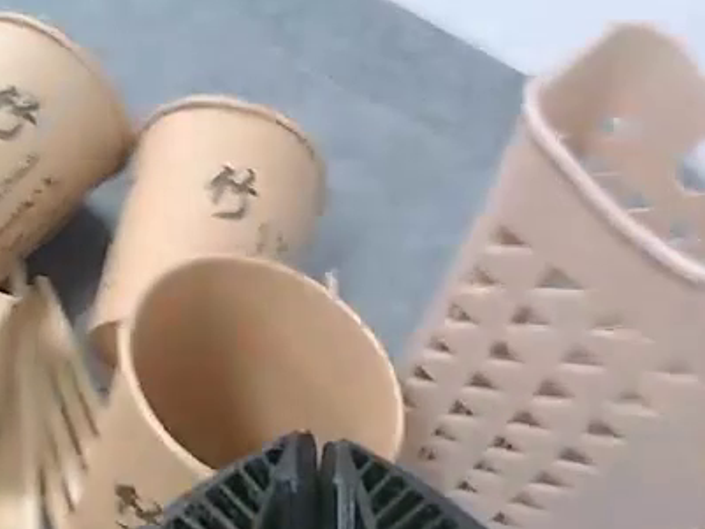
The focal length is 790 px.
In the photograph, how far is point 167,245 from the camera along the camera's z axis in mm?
260

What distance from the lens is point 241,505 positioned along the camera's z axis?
0.354 feet

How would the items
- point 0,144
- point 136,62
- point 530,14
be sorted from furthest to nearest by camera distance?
point 530,14, point 136,62, point 0,144

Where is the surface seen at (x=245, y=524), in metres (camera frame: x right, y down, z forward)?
(-0.014, 0.035, 0.106)

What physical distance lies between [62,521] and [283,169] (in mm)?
137

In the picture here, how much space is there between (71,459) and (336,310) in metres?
0.11

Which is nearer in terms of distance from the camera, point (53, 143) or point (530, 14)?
point (53, 143)

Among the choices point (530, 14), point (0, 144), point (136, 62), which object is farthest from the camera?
point (530, 14)

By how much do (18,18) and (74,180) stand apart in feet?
0.17

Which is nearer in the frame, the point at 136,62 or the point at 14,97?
the point at 14,97

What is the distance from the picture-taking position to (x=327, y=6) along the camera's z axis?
17.44 inches

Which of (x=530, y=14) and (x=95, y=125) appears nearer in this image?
(x=95, y=125)

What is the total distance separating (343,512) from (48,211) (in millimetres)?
193

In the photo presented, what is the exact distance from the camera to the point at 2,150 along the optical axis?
24.6 centimetres

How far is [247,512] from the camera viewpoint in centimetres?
10.7

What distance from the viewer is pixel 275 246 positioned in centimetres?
27.8

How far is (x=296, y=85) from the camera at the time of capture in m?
0.39

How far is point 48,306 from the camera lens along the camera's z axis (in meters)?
0.28

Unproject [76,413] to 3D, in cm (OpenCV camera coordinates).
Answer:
(-9.1, 4.9, 26.2)

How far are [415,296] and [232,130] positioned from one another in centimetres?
10.3

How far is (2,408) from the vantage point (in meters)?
0.26

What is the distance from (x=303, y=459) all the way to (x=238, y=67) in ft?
0.98

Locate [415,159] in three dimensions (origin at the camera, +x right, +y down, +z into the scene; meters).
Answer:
(0.031, -0.051, 0.383)
